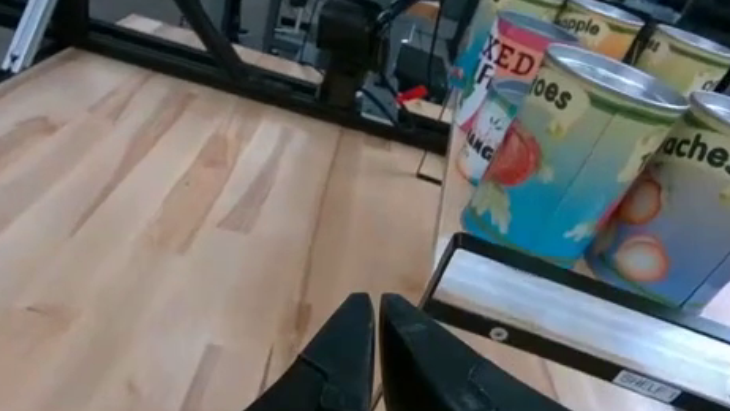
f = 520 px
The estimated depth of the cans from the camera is 22 cm.
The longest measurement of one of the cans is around 10 cm.
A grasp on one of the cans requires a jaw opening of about 6 cm.
